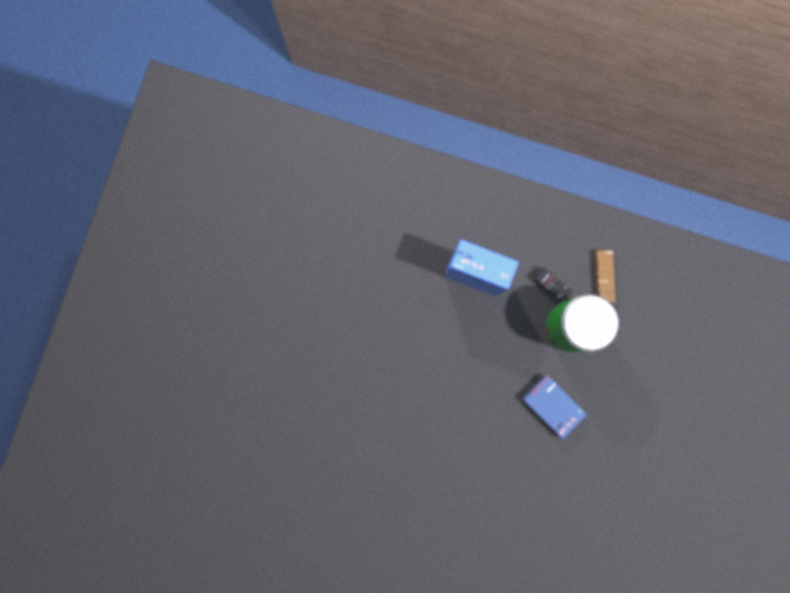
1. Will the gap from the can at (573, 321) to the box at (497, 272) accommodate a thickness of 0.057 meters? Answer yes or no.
yes
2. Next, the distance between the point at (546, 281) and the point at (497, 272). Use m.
0.125 meters
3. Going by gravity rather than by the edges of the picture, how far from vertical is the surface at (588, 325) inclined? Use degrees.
90°
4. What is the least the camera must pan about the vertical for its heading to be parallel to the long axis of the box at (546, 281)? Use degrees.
52°
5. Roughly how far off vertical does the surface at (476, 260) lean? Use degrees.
90°
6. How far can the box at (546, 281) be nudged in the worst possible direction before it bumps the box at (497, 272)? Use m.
0.041 meters
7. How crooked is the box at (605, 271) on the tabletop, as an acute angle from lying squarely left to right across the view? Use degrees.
89°
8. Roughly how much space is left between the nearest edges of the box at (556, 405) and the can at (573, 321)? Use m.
0.043 meters
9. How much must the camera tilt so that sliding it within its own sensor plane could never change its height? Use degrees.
5°
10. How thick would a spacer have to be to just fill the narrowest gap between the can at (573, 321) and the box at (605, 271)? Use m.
0.014 meters
